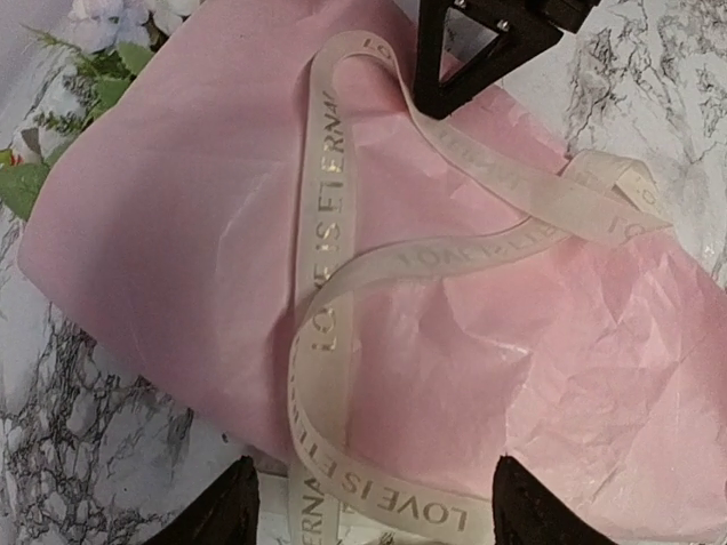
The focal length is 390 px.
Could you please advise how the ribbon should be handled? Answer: Gently, without tangling or creasing it.
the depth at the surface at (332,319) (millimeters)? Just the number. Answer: 146
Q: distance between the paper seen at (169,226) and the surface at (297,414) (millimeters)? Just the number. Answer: 89
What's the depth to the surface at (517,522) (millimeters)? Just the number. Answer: 71
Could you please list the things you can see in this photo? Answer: There is a pink sheet of paper, a cream ribbon with lettering, some flowers with green leaves, a marbled surface and black gripper parts.
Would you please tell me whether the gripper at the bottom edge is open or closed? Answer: It is open.
